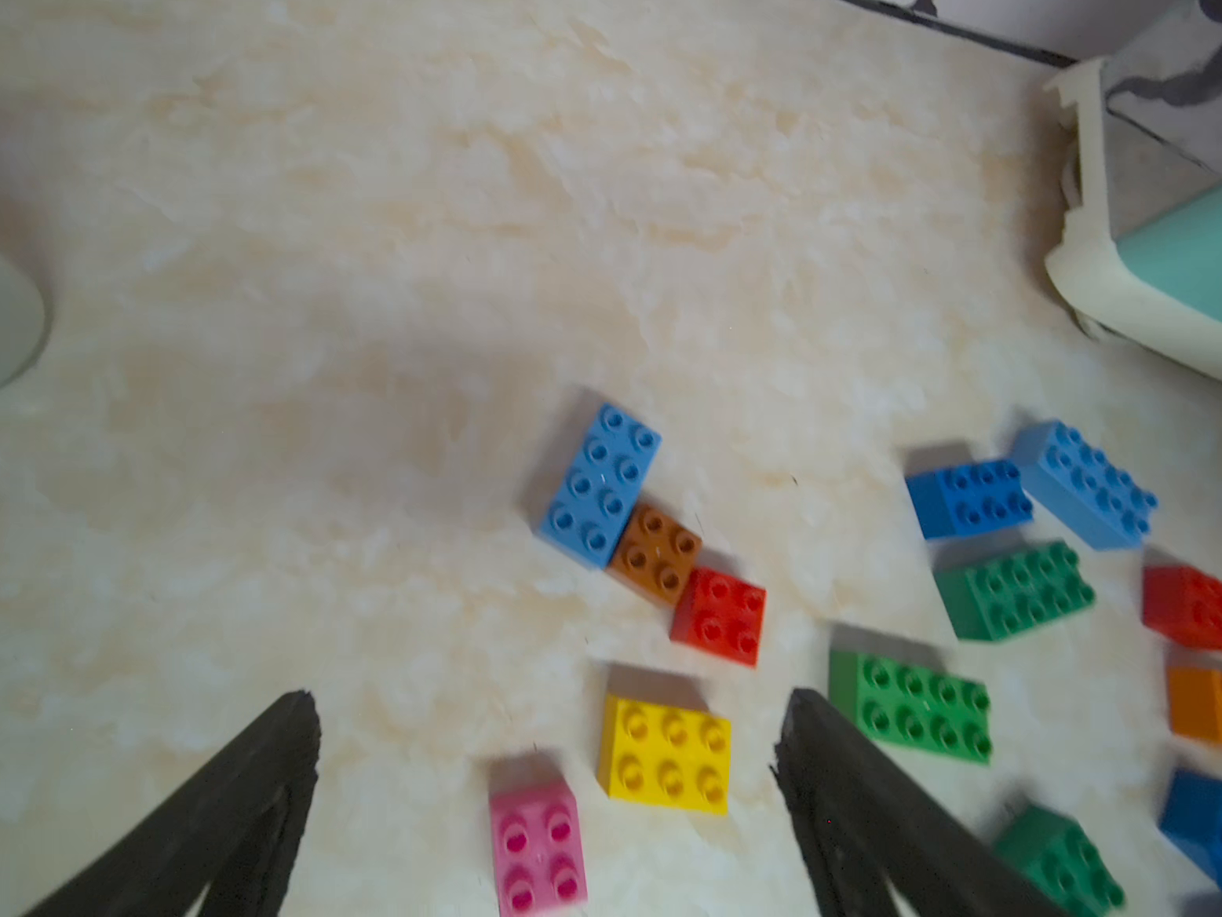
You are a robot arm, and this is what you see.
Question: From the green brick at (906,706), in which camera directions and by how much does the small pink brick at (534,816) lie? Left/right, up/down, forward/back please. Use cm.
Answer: 15.8cm left, 1.8cm down, 3.8cm back

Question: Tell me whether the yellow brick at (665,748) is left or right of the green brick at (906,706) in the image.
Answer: left

